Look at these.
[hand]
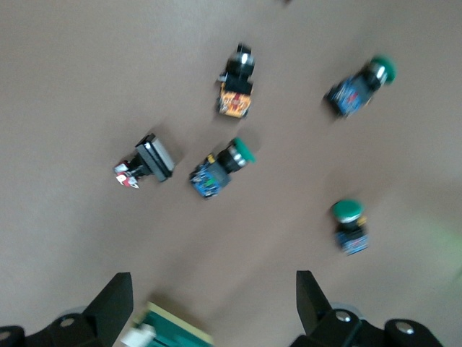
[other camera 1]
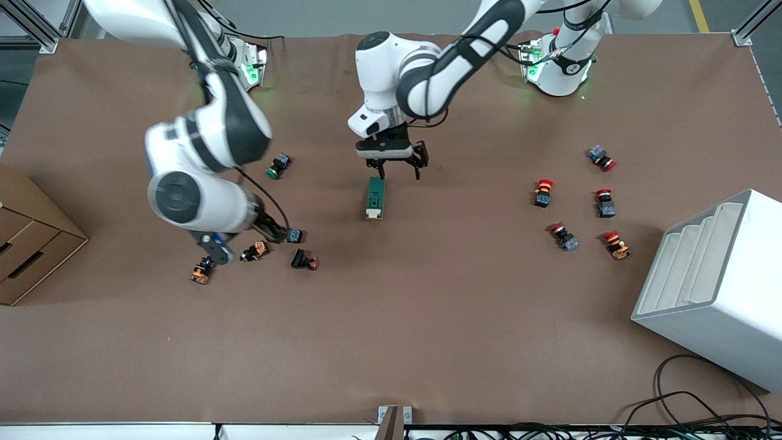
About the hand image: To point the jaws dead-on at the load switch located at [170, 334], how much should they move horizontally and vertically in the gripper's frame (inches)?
left by 2.9 inches; down by 7.2 inches

